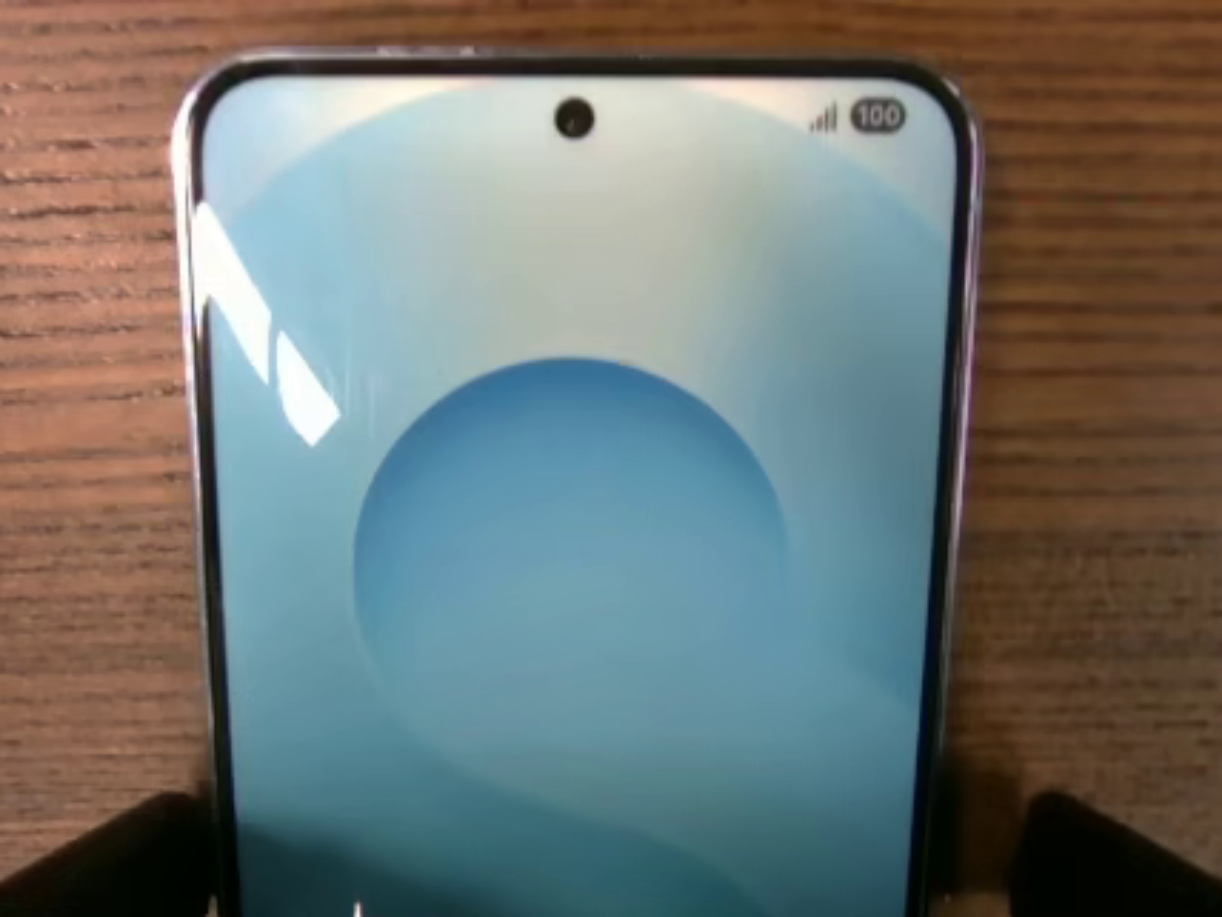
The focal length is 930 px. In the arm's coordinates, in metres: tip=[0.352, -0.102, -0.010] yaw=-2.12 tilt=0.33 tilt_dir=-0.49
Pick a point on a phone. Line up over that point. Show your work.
Phone: at (578, 281)
Where the gripper would land: (613, 844)
Offset right in the picture ≈ -0.004 m
Offset up in the picture ≈ 0.056 m
Picture right, in the arm's axes = (cos(yaw), sin(yaw)) = (cos(-2.12), sin(-2.12)) = (-0.522, -0.853)
Picture up, in the arm's axes = (-sin(yaw), cos(yaw)) = (0.853, -0.522)
Move = offset right × picture right + offset up × picture up = -0.004 × (-0.522, -0.853) + 0.056 × (0.853, -0.522) = (0.050, -0.026) m
Goal = tip + move = (0.352, -0.102) + (0.050, -0.026) = (0.402, -0.128) m
Length of the move = √(0.050² + (-0.026)²) = 0.056 m
Lined up to begin with (within 0.02 m)? 0.056 ≥ 0.02, so no
